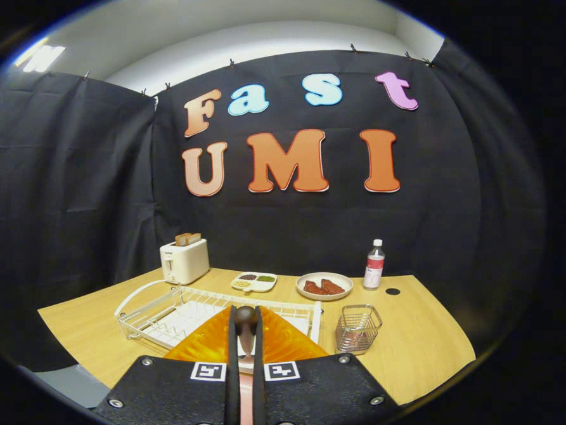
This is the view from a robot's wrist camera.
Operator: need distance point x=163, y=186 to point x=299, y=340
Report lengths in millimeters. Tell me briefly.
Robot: About 1192 millimeters, straight-line.
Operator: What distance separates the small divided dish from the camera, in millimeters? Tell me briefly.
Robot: Approximately 669 millimeters.
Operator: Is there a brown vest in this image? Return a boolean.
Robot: False
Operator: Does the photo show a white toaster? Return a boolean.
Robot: True
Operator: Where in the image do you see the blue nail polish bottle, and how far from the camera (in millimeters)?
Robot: I can't answer that: there isn't a blue nail polish bottle in the photo.
